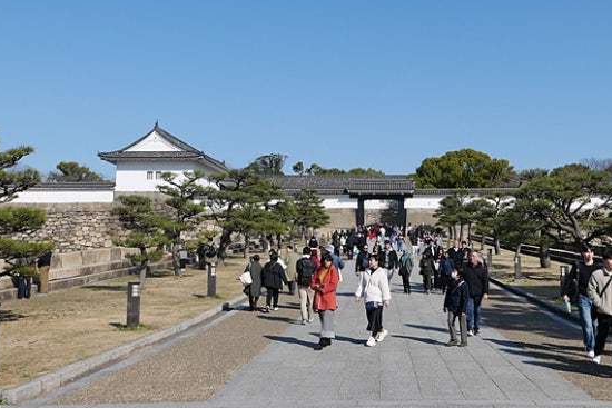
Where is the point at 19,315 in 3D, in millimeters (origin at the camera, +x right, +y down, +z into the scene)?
(-6280, 2436, 15229)

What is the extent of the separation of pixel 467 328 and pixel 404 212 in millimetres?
47877

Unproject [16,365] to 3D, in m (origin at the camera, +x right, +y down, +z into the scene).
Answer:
(-3.97, 2.21, 9.56)

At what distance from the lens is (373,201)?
7138 cm

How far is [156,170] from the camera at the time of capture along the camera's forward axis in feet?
146

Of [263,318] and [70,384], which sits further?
[263,318]

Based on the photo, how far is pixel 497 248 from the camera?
136 feet

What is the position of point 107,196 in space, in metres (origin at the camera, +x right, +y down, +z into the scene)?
(-13.41, -0.58, 45.89)

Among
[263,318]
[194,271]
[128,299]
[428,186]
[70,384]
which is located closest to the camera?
[70,384]

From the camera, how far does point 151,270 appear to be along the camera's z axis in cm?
2944

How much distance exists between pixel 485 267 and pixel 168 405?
675 centimetres

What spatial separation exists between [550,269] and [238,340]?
72.6ft

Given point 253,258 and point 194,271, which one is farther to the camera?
point 194,271

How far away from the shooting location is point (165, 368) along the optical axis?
9517 millimetres

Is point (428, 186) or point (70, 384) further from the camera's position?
point (428, 186)

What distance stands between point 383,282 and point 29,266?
7.25 meters

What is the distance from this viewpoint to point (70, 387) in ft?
28.0

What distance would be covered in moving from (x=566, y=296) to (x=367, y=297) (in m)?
4.68

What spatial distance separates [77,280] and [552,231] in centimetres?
3306

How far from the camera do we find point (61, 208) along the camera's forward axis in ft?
138

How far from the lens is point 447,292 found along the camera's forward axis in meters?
11.2

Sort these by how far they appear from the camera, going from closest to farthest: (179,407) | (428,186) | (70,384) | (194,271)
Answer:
(179,407) < (70,384) < (194,271) < (428,186)

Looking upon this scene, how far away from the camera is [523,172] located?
29547 millimetres
